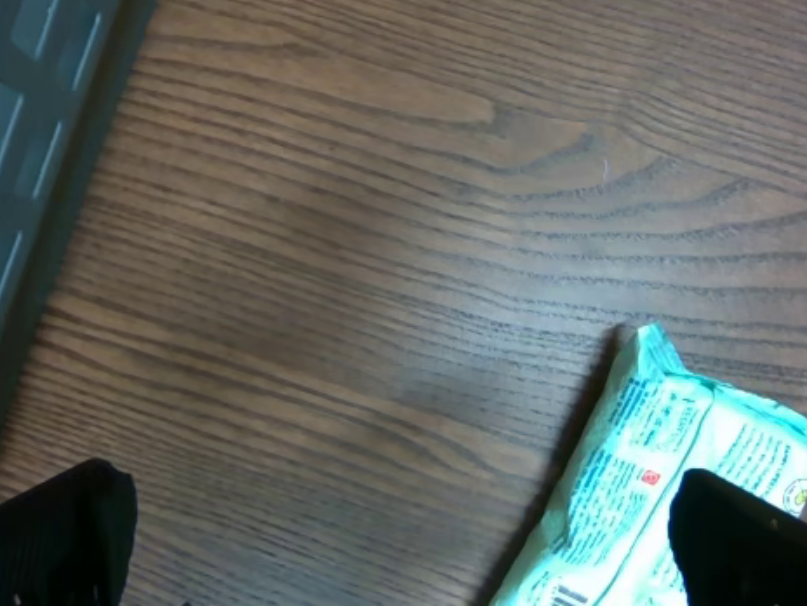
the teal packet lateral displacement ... 9.1 cm right
